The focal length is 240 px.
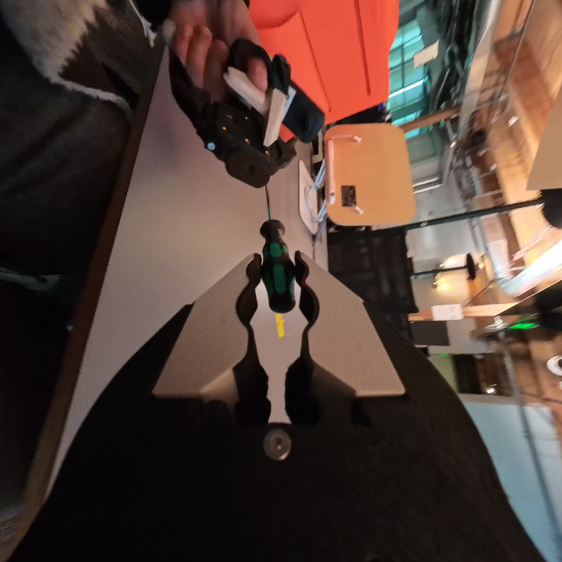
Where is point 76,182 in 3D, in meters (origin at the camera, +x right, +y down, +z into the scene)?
(-0.212, -0.102, 0.244)

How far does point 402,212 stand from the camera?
2.069 ft

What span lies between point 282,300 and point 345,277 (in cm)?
115.4

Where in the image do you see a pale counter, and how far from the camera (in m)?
(182, 228), 0.304 m

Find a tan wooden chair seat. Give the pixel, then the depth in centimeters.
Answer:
(371, 173), 67.0 centimeters

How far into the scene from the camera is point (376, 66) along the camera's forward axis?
46.1 cm

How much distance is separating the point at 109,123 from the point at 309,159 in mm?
759

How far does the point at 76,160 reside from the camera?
0.240 m

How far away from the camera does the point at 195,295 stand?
310mm

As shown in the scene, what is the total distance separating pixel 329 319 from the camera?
87mm

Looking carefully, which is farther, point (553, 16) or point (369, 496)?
point (553, 16)

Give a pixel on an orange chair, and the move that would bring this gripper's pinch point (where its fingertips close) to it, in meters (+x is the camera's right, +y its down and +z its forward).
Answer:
[328,54], offset (0.090, -0.411, 0.292)

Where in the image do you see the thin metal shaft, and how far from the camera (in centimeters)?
(268, 205), 53.1 centimeters

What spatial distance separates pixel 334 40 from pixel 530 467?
737.1cm

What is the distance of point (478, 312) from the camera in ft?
14.222

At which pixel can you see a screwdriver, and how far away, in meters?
[277,273], 0.129 meters

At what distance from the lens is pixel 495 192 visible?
4.958m

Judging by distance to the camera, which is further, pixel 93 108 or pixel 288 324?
pixel 288 324

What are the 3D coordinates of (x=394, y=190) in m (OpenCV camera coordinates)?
(0.312, -0.251, 0.651)

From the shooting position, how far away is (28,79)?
0.654 feet

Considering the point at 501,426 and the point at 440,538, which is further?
the point at 501,426

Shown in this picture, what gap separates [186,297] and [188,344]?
236 mm
